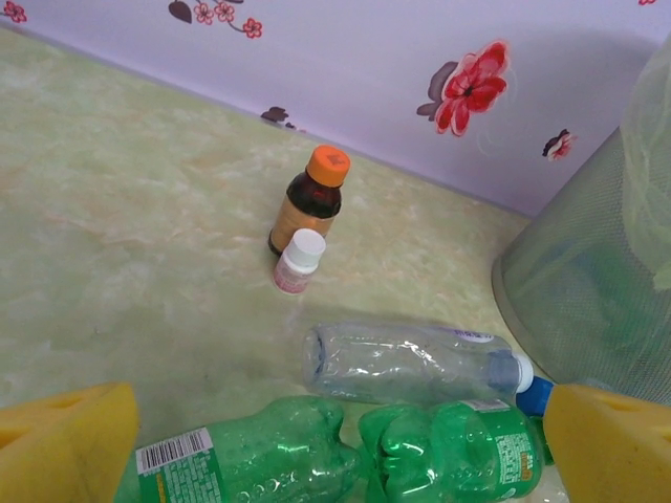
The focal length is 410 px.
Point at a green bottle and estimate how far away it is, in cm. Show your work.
Pixel: (278, 455)
Endpoints: (138, 449), (352, 449)
Apparent size = 352 - 138 = 214 px
Real size ≈ 10.1 cm
Distance = focal length × real size / apparent size = 410 × 10.1 / 214 = 19.4 cm
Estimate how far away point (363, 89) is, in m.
0.48
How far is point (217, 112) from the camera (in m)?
0.45
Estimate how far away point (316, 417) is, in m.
0.21
